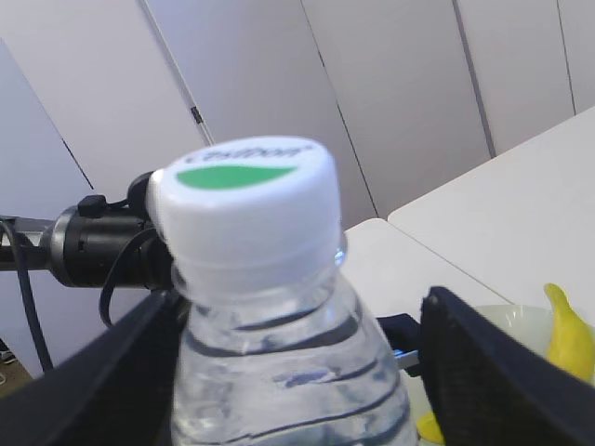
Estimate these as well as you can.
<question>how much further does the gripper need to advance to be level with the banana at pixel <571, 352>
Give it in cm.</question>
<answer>approx. 22.7 centimeters</answer>
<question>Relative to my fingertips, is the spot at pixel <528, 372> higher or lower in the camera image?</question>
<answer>lower</answer>
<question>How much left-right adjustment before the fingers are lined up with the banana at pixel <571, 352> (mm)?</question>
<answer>261 millimeters right</answer>
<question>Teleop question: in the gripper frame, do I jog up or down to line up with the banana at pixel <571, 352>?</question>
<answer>down</answer>
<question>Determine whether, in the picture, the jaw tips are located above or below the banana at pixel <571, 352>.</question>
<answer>above</answer>
